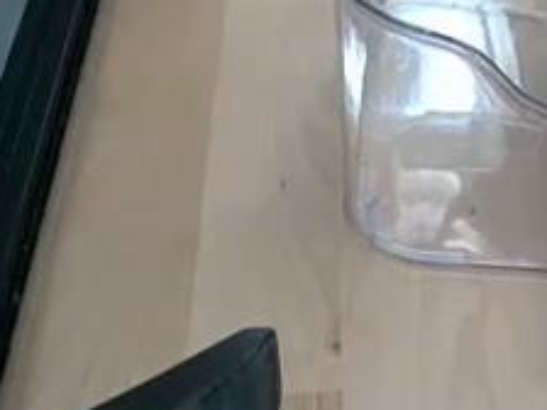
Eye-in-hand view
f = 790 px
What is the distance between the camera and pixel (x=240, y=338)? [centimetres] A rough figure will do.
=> 11 cm
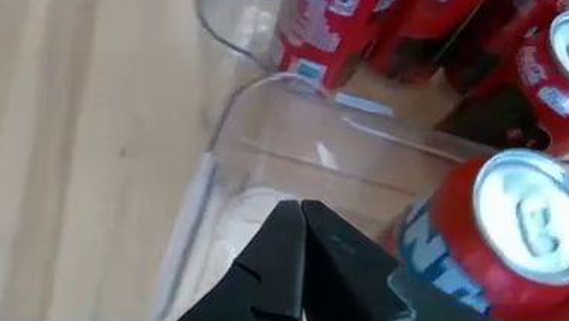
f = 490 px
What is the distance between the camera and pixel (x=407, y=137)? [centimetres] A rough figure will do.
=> 36 cm
